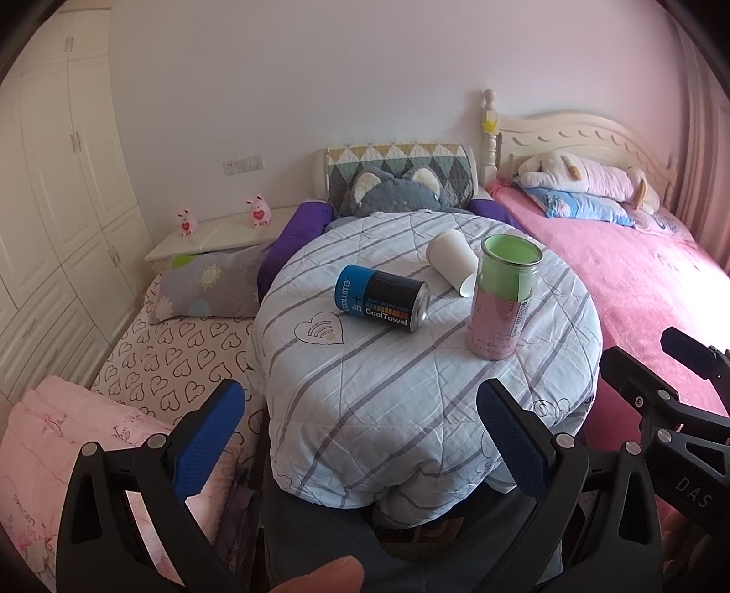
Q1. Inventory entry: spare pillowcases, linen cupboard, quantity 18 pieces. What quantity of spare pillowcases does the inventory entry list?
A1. The entry lists 18 pieces.

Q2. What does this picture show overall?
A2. A bedroom with a quilt-covered round surface holding two canisters and a white cup, with beds and white cabinets around it and black gripper jaws in the foreground.

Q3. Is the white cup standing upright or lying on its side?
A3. The white cup is lying on its side.

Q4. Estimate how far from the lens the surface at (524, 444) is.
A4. 0.068 m

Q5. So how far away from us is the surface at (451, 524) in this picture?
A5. 0.600 m

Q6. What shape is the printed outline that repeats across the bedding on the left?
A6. The repeated outline is a heart.

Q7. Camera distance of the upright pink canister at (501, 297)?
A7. 0.255 m

